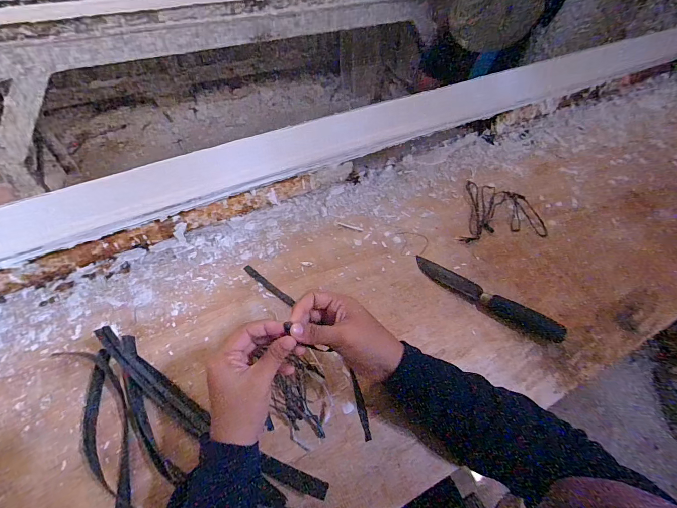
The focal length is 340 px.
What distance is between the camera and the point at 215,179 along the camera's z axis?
21.13 inches

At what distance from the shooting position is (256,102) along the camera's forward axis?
7.264 ft

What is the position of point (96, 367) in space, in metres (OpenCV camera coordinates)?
(-0.287, 0.136, 0.405)

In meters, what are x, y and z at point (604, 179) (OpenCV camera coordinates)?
(0.530, -0.149, 0.679)

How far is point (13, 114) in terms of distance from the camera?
41.29 inches

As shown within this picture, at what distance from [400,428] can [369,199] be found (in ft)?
1.215

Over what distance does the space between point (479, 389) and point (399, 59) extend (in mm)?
2082

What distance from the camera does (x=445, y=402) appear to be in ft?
1.254

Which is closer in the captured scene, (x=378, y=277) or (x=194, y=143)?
(x=378, y=277)

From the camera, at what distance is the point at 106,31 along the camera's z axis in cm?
101.0

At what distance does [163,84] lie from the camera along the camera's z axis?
1986mm

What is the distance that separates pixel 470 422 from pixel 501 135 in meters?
0.603

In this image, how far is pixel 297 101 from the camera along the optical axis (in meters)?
2.307

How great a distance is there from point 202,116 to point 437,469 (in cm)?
223.1

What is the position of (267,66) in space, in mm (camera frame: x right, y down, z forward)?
(-455, -1206, 2191)

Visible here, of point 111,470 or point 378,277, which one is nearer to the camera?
point 111,470

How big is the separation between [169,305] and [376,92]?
214.2 cm

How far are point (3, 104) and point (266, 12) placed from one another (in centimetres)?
86.3

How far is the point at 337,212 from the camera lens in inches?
23.09

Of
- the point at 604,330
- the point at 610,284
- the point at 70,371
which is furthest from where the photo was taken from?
the point at 610,284

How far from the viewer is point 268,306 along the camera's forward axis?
47.4 centimetres

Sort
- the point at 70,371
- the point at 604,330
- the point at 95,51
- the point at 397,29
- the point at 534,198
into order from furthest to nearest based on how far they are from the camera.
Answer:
the point at 397,29, the point at 95,51, the point at 534,198, the point at 604,330, the point at 70,371

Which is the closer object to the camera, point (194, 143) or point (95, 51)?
point (95, 51)
